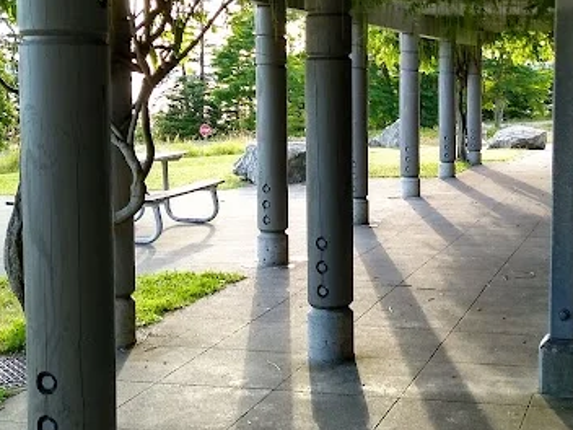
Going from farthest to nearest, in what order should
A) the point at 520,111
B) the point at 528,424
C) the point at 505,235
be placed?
the point at 520,111 → the point at 505,235 → the point at 528,424

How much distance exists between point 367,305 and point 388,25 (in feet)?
23.2

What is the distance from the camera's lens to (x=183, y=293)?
29.2ft

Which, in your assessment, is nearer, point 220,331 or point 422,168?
point 220,331

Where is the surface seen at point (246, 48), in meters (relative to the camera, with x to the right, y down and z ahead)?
(-1.53, -6.48, 38.14)

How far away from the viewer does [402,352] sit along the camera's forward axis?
6.91 metres

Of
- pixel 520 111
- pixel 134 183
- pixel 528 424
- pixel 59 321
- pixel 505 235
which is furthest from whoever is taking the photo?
pixel 520 111

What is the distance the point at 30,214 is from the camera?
3.56 m

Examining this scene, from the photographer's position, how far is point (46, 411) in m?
3.63

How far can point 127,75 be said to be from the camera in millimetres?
6923

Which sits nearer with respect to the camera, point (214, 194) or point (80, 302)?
point (80, 302)

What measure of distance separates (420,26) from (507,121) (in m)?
30.0

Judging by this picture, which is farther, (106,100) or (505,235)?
(505,235)

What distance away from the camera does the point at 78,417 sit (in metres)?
3.63

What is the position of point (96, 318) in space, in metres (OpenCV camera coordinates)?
(-0.67, 0.37, 3.64)

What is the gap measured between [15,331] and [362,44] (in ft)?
24.7

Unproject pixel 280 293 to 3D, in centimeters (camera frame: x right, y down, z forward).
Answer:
(-4, 71, 898)

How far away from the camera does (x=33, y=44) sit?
3.46m

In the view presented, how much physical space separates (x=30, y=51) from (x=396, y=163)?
2132cm

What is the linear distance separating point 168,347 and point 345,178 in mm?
1867

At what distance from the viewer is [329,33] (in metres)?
6.24

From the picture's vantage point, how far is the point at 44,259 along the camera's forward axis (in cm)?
356

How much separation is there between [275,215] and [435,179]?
988 cm
